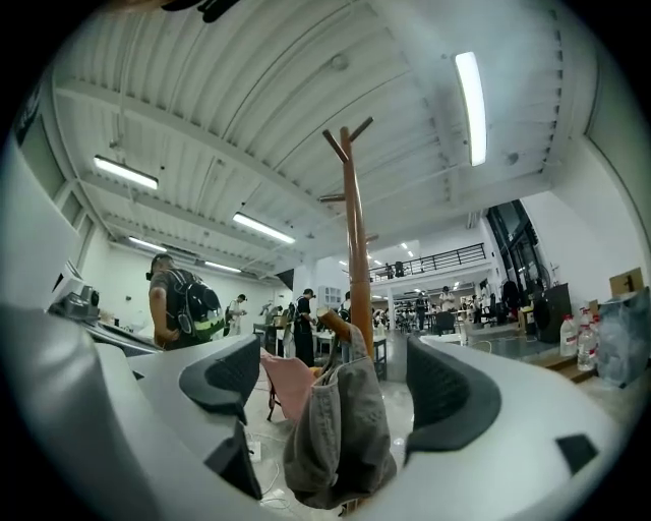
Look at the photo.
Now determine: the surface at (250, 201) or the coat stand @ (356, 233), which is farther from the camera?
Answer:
That would be the surface at (250, 201).
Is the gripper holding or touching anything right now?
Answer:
No, there doesn't appear to be anything held between the jaws.
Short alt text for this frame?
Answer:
Fisheye wrist view of a busy workspace
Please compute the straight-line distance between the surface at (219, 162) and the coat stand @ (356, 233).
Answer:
Roughly 2.49 metres in a straight line.
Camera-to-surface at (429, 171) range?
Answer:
Around 1.83 metres.
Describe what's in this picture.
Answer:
A fisheye view past a white gripper with black pads shows a wooden coat stand with a grey bag hanging on it, in a large white room with people, desks and strip lights.
